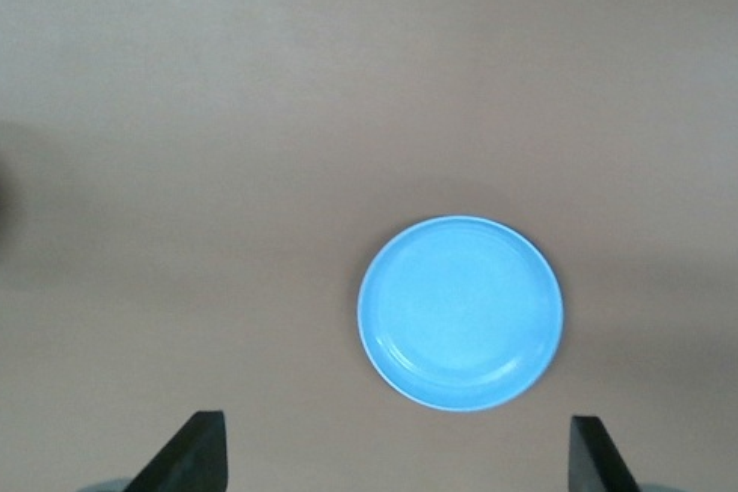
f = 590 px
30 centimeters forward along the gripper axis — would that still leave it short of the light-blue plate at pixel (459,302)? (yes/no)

Yes.

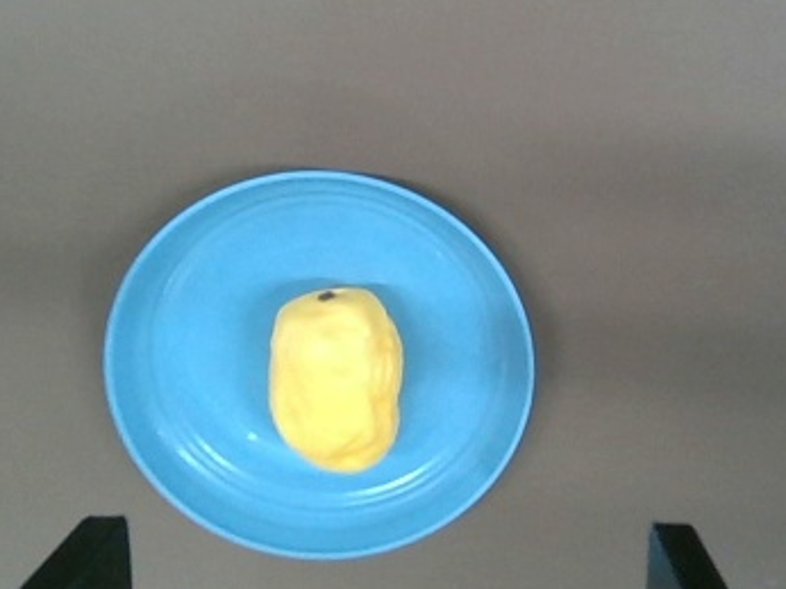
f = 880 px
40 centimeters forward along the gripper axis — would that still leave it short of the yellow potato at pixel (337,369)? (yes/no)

No.

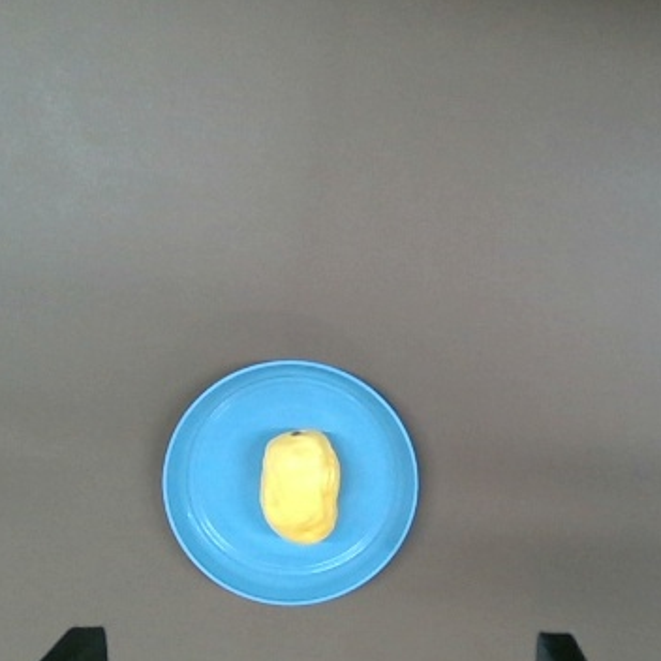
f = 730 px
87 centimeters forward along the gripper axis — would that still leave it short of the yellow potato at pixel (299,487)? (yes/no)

No.

